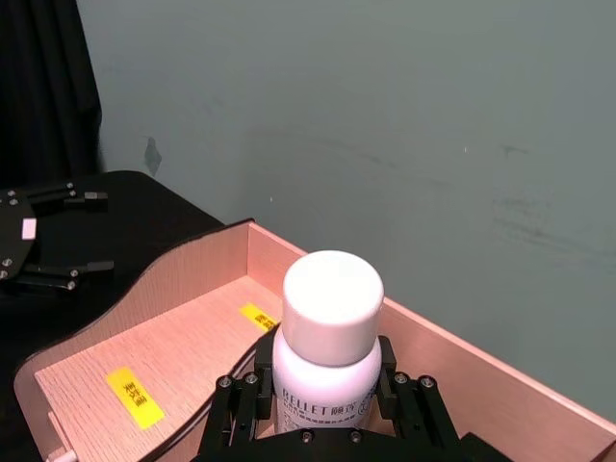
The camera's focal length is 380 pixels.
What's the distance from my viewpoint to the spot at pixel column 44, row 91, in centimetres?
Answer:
76.9
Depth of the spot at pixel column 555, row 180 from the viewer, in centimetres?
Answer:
28.3
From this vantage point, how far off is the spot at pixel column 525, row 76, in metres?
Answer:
0.277
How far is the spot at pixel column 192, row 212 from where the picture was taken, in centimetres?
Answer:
64.2
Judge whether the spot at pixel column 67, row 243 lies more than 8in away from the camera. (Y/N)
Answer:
Y.
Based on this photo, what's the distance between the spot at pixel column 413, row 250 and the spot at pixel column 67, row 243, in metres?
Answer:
0.457
